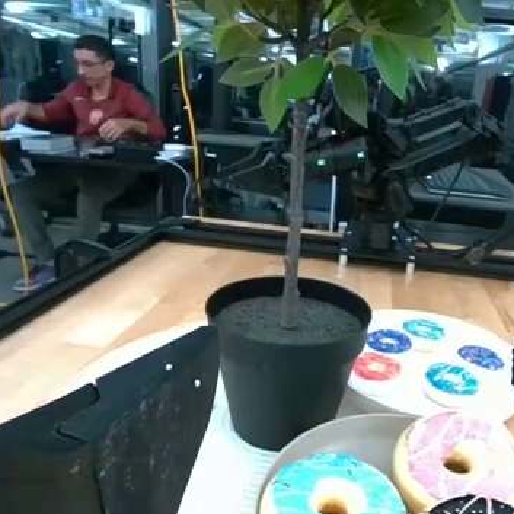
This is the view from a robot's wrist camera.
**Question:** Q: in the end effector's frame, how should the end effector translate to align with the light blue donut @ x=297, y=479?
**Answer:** 2.7 cm left and 15.5 cm down

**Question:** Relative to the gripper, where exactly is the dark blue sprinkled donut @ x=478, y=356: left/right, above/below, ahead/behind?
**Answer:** 14.1 cm right, 18.9 cm down and 31.7 cm forward

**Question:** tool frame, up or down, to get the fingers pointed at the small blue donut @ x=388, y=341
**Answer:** down

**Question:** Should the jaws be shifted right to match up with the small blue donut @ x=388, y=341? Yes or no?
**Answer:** yes

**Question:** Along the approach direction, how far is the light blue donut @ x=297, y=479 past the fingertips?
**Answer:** around 11.9 cm

